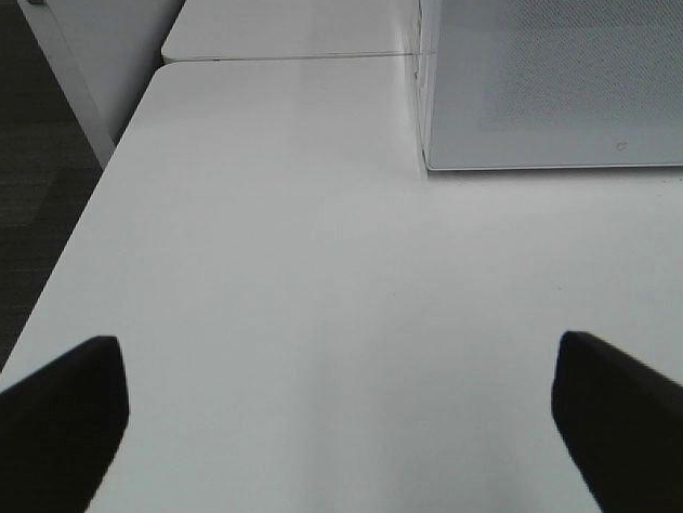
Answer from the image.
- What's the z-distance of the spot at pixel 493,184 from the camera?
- Approximately 528 millimetres.
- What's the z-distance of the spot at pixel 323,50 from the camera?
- Approximately 724 millimetres.
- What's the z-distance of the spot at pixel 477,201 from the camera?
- Approximately 514 millimetres.
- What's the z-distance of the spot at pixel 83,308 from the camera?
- Approximately 470 millimetres.
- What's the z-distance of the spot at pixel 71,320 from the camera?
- Approximately 463 millimetres.
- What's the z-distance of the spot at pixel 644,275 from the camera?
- Approximately 446 millimetres.
